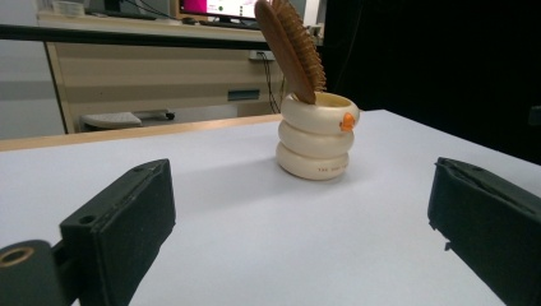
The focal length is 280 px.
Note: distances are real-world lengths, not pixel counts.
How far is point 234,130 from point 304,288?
1.098 feet

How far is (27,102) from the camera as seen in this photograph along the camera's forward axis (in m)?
1.133

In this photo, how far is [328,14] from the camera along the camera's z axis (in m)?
1.440

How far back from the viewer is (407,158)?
1.525 ft

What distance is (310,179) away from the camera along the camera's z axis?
1.188 ft

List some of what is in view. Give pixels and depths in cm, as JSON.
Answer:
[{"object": "cream ringed cup", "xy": [315, 139], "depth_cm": 33.9}, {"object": "brown wooden hairbrush", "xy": [290, 49], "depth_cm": 29.2}]

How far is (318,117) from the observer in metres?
0.326

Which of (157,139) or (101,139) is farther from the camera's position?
(101,139)

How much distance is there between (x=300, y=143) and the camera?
13.62 inches

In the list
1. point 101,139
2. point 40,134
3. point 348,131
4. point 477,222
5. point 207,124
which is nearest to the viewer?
point 477,222

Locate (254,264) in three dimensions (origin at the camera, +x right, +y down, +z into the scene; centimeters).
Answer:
(-1.4, 9.3, 23.0)

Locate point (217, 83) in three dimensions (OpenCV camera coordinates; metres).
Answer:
(-0.302, -0.393, 1.560)

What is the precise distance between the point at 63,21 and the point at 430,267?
139.1 cm

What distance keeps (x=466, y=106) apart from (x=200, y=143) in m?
1.299

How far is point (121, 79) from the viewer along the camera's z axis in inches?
51.40

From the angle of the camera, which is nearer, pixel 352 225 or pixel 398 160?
pixel 352 225

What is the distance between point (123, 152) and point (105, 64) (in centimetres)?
109.1

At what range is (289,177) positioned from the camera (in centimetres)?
36.7
